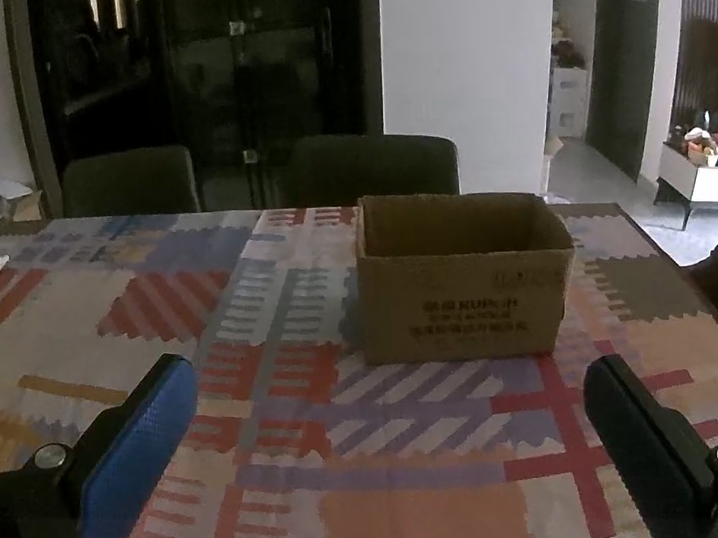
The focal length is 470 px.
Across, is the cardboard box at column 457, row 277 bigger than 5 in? Yes.
